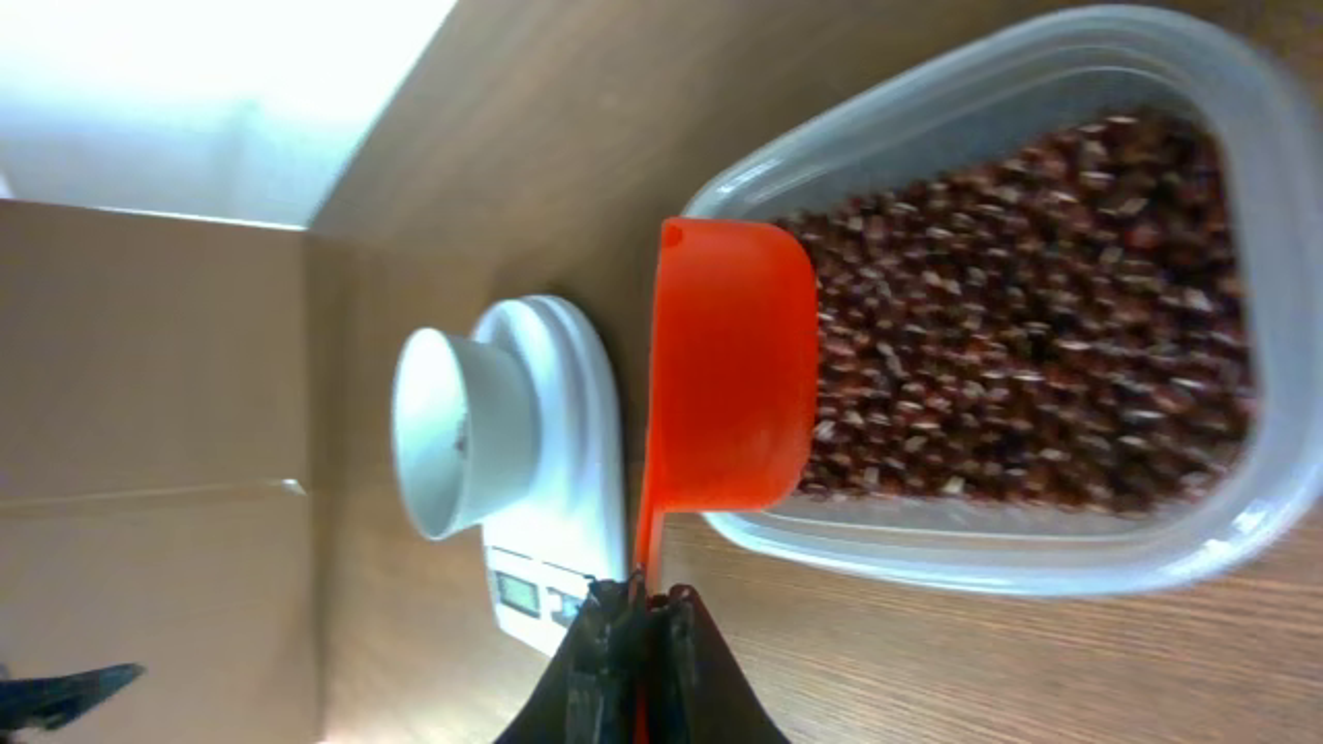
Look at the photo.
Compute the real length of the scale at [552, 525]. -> about 0.225 m
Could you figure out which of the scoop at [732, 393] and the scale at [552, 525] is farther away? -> the scale
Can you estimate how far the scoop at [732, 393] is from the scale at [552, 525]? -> about 0.309 m
